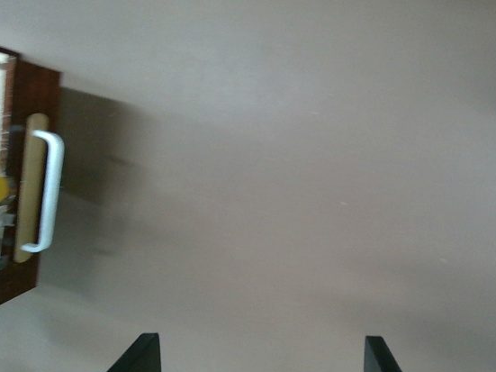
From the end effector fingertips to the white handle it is 43 cm.
